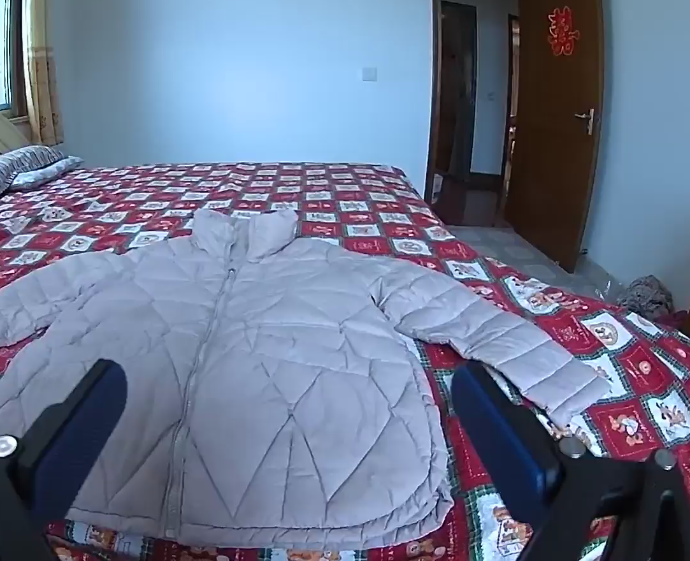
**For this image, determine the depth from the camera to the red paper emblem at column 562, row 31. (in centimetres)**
189.3 cm

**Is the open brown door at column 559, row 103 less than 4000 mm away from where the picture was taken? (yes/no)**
Yes

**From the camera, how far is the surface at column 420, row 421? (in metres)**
0.365 m

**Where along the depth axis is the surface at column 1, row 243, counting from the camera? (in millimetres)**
728 mm

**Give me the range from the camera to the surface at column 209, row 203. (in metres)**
1.091 m

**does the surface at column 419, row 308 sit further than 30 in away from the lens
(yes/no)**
No

